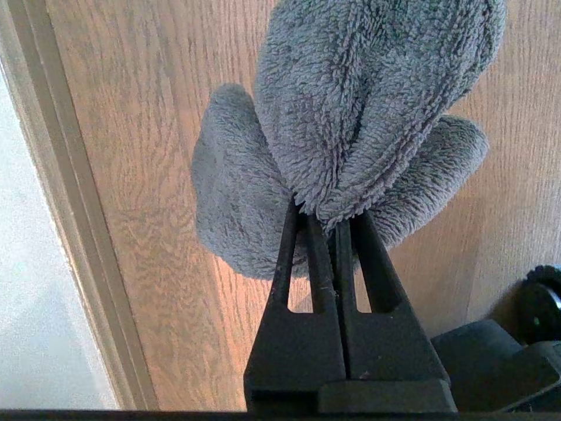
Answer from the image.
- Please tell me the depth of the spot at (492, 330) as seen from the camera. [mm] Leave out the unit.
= 471
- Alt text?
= A black gripper holds a fluffy grey cloth above a wood-grain surface.
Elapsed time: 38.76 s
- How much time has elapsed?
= The elapsed time is 38.76 s.
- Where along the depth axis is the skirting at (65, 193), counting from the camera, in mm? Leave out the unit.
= 425
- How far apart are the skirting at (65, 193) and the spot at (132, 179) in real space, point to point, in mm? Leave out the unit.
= 79
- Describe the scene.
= Black gripper fingers are pinching a soft grey cloth over a brown wood-grain surface. A brownish strip and a pale area run along the left side, and part of a dark object shows at the lower right.
